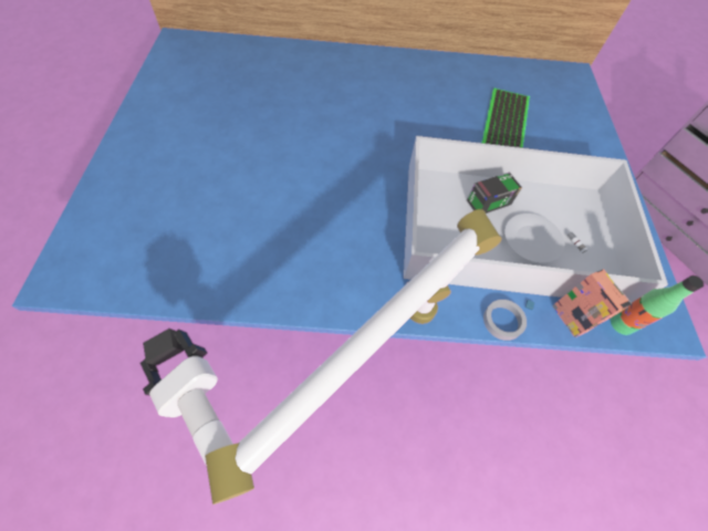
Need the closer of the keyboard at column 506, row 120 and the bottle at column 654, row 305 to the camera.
the bottle
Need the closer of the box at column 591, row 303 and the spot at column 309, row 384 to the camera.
the spot at column 309, row 384
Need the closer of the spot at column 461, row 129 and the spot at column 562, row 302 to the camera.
the spot at column 562, row 302
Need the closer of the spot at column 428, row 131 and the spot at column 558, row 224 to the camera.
the spot at column 558, row 224
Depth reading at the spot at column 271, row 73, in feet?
around 5 ft
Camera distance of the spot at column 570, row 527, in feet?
around 5 ft
